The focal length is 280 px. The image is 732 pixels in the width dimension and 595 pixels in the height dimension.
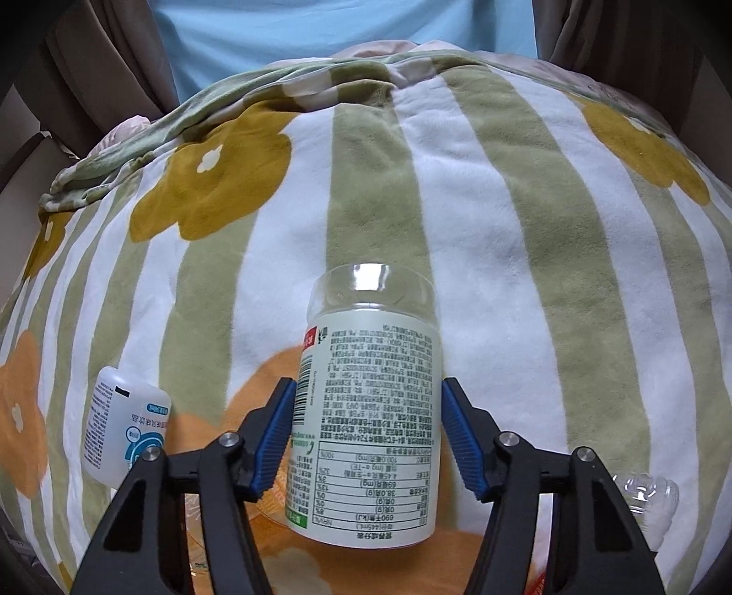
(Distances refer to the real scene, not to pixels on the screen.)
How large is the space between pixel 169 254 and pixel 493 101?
36.4cm

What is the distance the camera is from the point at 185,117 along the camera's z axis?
30.7cm

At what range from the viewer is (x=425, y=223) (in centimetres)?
18.4

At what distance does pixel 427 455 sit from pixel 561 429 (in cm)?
9.4

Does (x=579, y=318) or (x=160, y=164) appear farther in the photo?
(x=160, y=164)

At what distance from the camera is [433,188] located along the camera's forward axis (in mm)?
194

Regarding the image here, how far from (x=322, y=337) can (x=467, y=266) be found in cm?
10.8

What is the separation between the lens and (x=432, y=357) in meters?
0.10

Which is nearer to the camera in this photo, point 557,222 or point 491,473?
point 491,473

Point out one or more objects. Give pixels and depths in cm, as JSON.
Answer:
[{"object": "bed", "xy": [503, 206], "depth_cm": 17.3}, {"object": "cup", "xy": [368, 412], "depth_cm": 8.5}]

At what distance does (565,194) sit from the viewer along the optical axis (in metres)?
0.16

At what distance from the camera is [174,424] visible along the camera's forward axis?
0.15 metres

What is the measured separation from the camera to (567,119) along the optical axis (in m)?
0.18

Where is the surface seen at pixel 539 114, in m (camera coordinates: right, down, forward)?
(0.173, -0.197, 0.187)

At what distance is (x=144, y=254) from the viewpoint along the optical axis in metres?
0.23

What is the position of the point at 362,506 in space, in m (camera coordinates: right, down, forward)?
(-0.001, 0.058, 0.070)

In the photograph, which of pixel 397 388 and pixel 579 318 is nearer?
pixel 397 388

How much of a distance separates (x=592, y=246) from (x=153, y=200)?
460 millimetres
